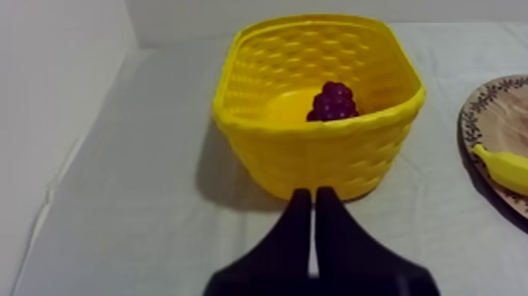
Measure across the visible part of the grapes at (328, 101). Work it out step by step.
Real size ≈ 4.6 cm
Endpoints: (313, 101), (353, 101)
Size in the image = 353 - 313 = 40 px
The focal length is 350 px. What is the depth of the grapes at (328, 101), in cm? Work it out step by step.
Distance from the camera = focal length · real size / size in the image = 350 · 4.6 / 40 = 40.2 cm
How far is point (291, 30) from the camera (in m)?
0.453
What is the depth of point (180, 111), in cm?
50.0
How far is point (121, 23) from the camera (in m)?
0.615
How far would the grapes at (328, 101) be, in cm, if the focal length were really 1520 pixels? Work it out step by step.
Distance from the camera = focal length · real size / size in the image = 1520 · 4.6 / 40 = 174.8 cm
